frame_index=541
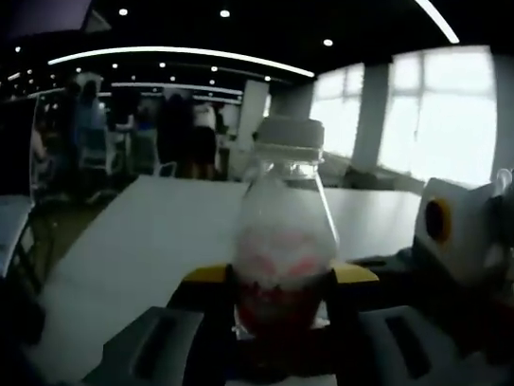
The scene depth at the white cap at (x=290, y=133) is 0.3 ft.
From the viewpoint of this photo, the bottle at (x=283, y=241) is 0.3 ft away.
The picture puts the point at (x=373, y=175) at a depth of 7.3 ft.
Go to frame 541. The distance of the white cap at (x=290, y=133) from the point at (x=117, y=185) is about 9.6 ft.
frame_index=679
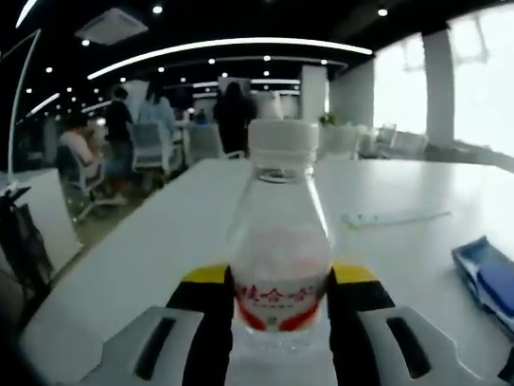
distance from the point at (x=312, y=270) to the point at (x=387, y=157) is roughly 8.9 ft
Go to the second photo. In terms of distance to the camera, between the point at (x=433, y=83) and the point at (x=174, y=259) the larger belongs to the point at (x=433, y=83).
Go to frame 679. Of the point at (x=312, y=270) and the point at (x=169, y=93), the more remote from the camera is the point at (x=169, y=93).
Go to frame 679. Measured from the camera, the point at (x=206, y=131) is 8.4 ft away.
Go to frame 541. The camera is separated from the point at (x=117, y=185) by 7.4 ft.
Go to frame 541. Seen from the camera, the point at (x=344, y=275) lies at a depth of 0.3 ft.
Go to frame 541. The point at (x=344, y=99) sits 10.6 ft from the camera.
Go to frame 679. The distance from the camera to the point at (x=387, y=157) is 7.1 ft.
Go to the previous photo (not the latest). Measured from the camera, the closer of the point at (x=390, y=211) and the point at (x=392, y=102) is the point at (x=390, y=211).
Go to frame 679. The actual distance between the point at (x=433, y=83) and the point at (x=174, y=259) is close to 11.2 ft.
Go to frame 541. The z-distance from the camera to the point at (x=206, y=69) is 15.1 ft.
